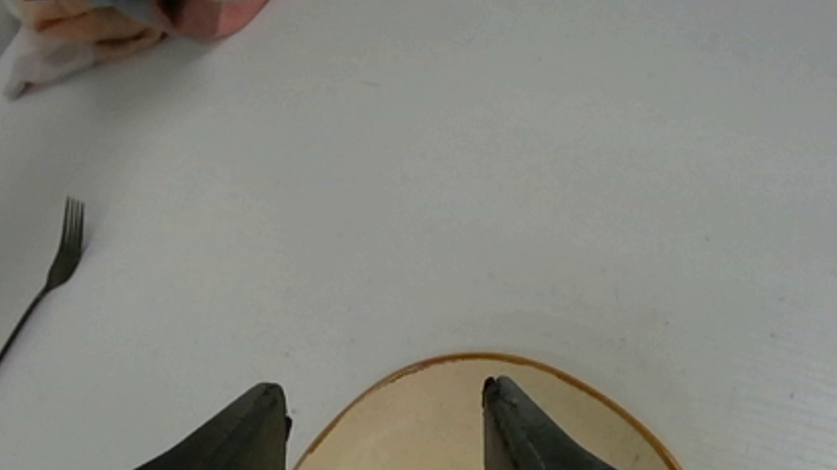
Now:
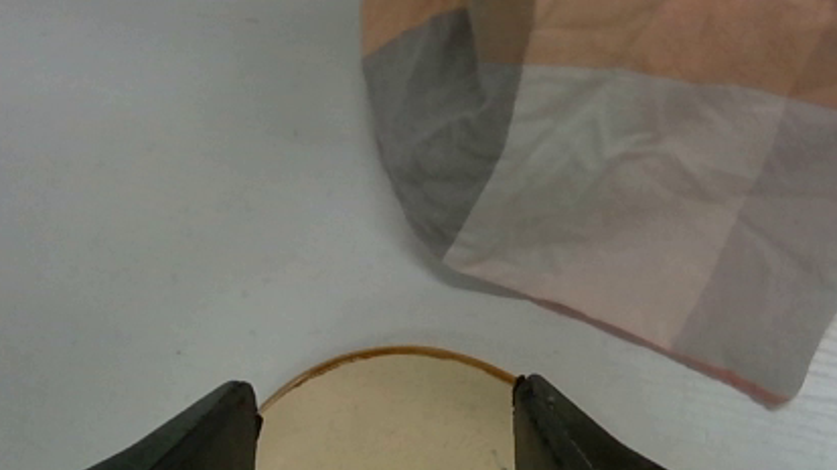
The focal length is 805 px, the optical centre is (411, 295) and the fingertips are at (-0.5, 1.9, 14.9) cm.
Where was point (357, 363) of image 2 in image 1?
[445, 365]
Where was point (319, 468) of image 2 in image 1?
[404, 455]
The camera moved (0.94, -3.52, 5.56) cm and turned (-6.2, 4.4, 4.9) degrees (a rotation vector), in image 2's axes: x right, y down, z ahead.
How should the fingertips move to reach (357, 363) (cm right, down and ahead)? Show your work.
Same point in image 1: (445, 365)
Lens distortion: small
Without the rotation = (445, 365) rotated by (6.2, -4.4, -4.9) degrees = (385, 277)
Disparity in y = 277 - 363 = -86 px
Pixels from centre = 277 - 295 = -18 px
Depth = (focal length · move down - pixels from centre · move ahead) / disparity = (805 · (-3.52) - (-18) · 5.56) / (-86) = (-2833.6 - (-100.08)) / (-86) = -2733.52 / (-86) = 31.8 cm
Right of the camera = (x - centre x) · depth / focal length = (357 - 411) · 31.8 / 805 = -2.1 cm
Down from the camera = (y - centre y) · depth / focal length = (363 - 295) · 31.8 / 805 = 2.7 cm
From the fingertips = (right, down, depth) - fingertips = (-2.1, 2.7, 31.8) - (-0.5, 1.9, 14.9) = (-1.6, 0.8, 16.9) cm
Would the fingertips close on that exact spot? no
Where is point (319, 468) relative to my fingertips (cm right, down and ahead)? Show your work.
Same point in image 1: (404, 455)
Lens distortion: small
Without the rotation = (404, 455) rotated by (6.2, -4.4, -4.9) degrees = (352, 369)
Disparity in y = 369 - 468 = -99 px
Pixels from centre = 369 - 295 = 74 px
Depth = (focal length · move down - pixels from centre · move ahead) / disparity = (805 · (-3.52) - 74 · 5.56) / (-99) = (-2833.6 - 411.44) / (-99) = -3245.04 / (-99) = 32.8 cm
Right of the camera = (x - centre x) · depth / focal length = (319 - 411) · 32.8 / 805 = -3.7 cm
Down from the camera = (y - centre y) · depth / focal length = (468 - 295) · 32.8 / 805 = 7.0 cm
From the fingertips = (right, down, depth) - fingertips = (-3.7, 7.0, 32.8) - (-0.5, 1.9, 14.9) = (-3.2, 5.1, 17.9) cm
Would the fingertips close on that exact spot? no
